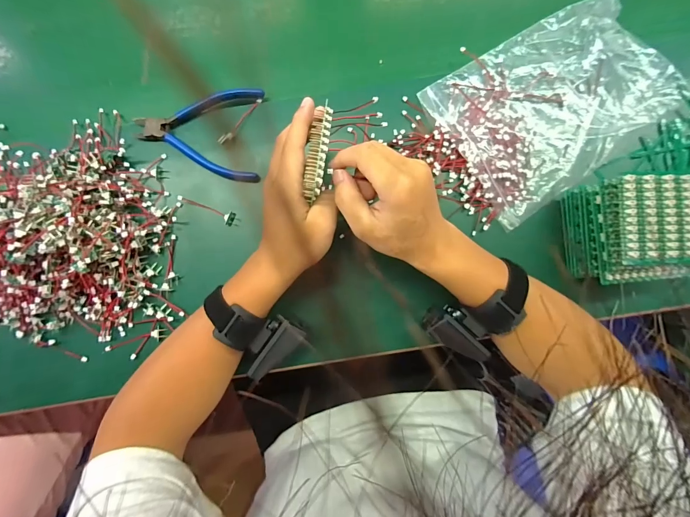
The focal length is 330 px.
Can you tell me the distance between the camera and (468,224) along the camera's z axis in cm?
36.0

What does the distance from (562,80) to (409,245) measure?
0.892 feet

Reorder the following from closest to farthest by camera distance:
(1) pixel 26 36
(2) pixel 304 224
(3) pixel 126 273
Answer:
(2) pixel 304 224, (3) pixel 126 273, (1) pixel 26 36

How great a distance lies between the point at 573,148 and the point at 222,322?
403 mm

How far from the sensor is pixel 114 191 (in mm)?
343

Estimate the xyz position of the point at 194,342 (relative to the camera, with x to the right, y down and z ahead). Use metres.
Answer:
(-0.148, 0.082, 0.324)

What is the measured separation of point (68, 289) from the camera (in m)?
0.33

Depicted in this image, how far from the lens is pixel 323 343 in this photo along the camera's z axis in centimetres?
36.9

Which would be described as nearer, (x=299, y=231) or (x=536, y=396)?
(x=299, y=231)

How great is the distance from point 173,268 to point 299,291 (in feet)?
0.46

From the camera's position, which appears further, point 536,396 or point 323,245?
point 536,396

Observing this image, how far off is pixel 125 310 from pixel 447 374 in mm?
424

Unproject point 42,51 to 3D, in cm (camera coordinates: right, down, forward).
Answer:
(-83.0, -56.8, 90.0)

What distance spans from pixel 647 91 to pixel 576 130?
0.293ft

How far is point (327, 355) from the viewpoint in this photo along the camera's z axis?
36.9cm

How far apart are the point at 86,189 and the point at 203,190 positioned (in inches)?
4.34

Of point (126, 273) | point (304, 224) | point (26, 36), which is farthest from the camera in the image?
point (26, 36)

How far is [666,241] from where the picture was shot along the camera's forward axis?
11.38 inches

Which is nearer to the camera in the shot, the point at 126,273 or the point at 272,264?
the point at 272,264

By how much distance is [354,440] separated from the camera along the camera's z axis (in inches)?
18.46

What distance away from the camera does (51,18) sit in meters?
0.86

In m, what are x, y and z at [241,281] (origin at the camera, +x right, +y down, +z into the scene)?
(-0.094, 0.021, 0.301)

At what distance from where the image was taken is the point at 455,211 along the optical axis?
1.197 feet
